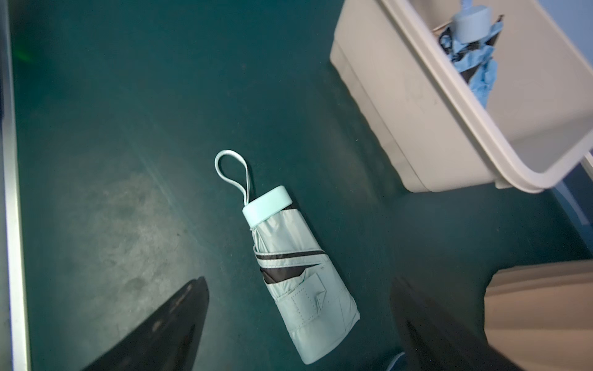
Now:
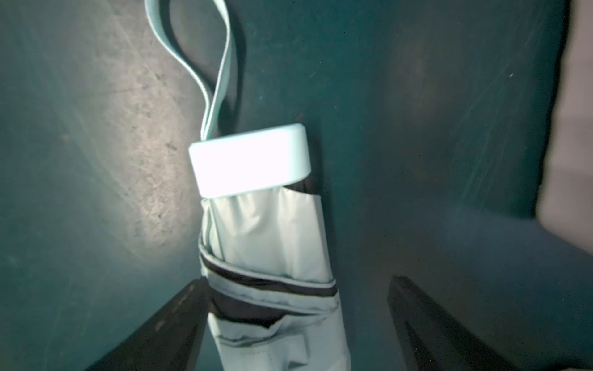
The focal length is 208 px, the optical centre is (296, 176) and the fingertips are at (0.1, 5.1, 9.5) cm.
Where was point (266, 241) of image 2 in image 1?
[284, 235]
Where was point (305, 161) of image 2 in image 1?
[288, 196]
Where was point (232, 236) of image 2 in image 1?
[269, 237]
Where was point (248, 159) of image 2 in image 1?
[268, 202]
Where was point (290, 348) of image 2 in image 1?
[313, 284]
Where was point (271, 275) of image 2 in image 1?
[291, 251]
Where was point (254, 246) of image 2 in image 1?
[280, 239]
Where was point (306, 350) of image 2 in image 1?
[322, 284]
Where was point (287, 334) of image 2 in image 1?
[309, 278]
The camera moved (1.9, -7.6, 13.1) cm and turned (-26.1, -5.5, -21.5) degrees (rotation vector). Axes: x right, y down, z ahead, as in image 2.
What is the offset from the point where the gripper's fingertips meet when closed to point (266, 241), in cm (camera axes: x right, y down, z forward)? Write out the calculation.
Match in image 1: (284, 235)
Lens distortion: small
Without the rotation = (284, 235) rotated by (26.1, 5.5, 21.5) degrees = (301, 136)
Shift in y = 136 - 241 = -105 px
Pixels from centre = 136 - 176 = -40 px
Depth = (focal length · move down - pixels from centre · move ahead) / shift = (208 · (-7.6) - (-40) · 13.1) / (-105) = (-1580.8 - (-524)) / (-105) = -1056.8 / (-105) = 10.1 cm
Right of the camera ≈ -1.4 cm
Down from the camera ≈ 2.9 cm
From the fingertips = (right, down, depth) - fingertips = (-1.4, 2.9, 10.1) - (0.1, 5.1, 9.5) = (-1.5, -2.2, 0.6) cm
Between the fingers? maybe
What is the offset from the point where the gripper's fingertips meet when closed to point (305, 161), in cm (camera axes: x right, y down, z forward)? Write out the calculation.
Match in image 1: (288, 196)
Lens distortion: small, but non-square pixels can throw off triangulation
Estimated depth ≈ 9.6 cm
Right of the camera = (x - centre x) · depth / focal length = (305 - 296) · 9.6 / 208 = 0.4 cm
Down from the camera = (y - centre y) · depth / focal length = (161 - 176) · 9.6 / 208 = -0.7 cm
From the fingertips = (right, down, depth) - fingertips = (0.4, -0.7, 9.6) - (0.1, 5.1, 9.5) = (0.3, -5.8, 0.1) cm
Between the fingers? no
